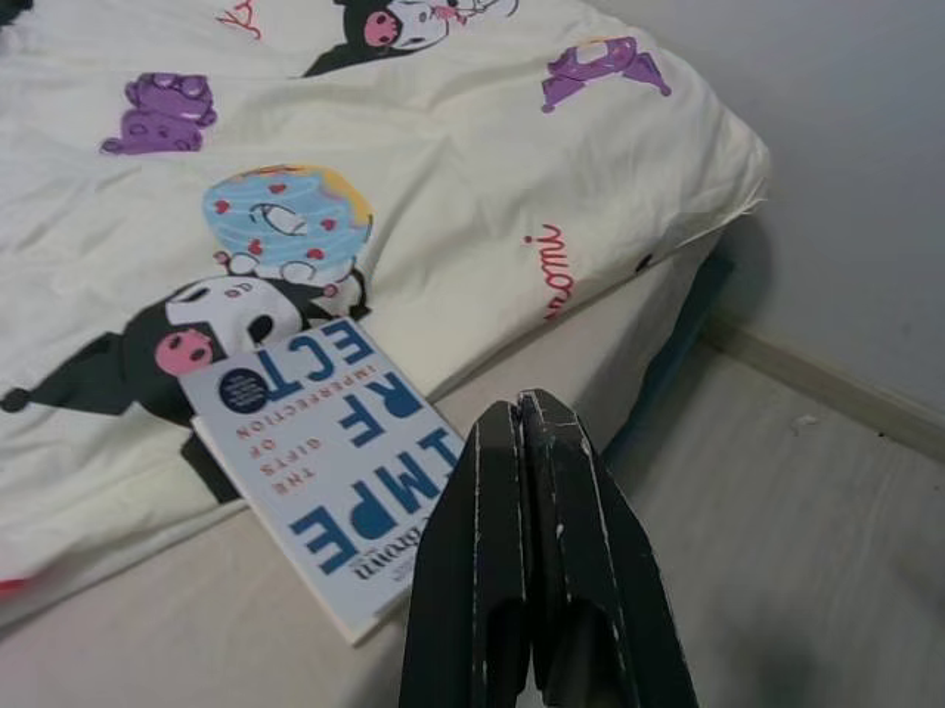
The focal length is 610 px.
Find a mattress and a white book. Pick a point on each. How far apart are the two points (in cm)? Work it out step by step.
Mattress: pixel (149, 636), depth ≈ 37.9 cm
White book: pixel (328, 456), depth ≈ 39.9 cm
Offset across the image ≈ 15.4 cm
Depth offset = 39.9 - 37.9 = 2.0 cm
Straight-line distance = √(offset across the image² + depth offset²) = √(15.4² + 2.0²) = 15.5 cm
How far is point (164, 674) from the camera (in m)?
0.370
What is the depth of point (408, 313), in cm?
47.3
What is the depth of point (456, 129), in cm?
54.5
